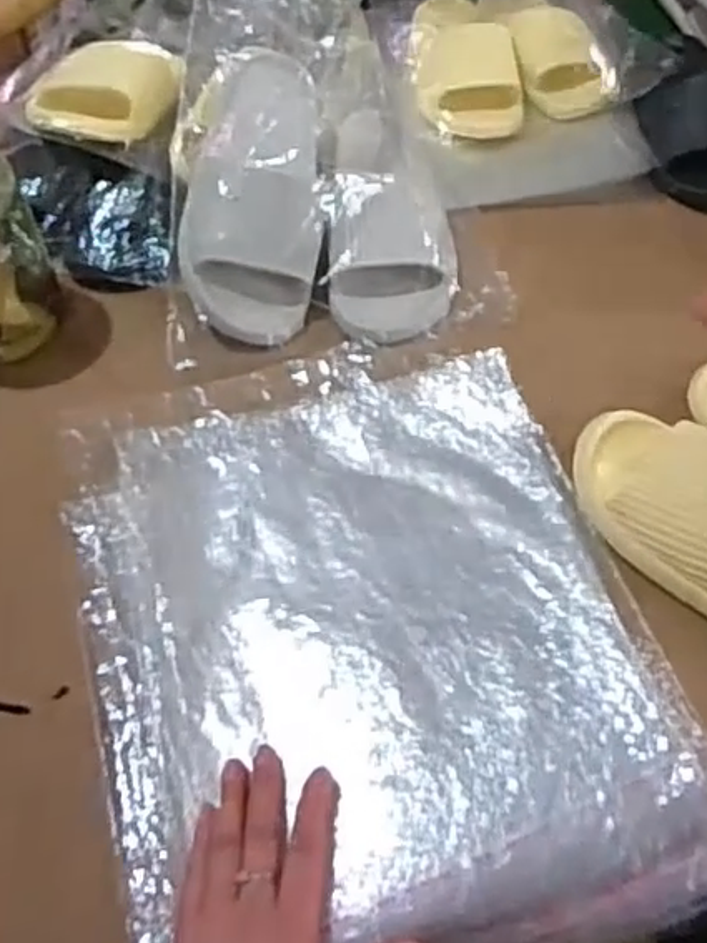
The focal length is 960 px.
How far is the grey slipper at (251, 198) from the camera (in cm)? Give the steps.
Edges: (280, 54), (229, 339)
Physical size parallel to the image plane ≈ 24.6 cm
Size in the image = √((280 - 229)² + (339 - 54)²) = 290 px
Distance = focal length × physical size / size in the image = 960 × 24.6 / 290 = 81.4 cm
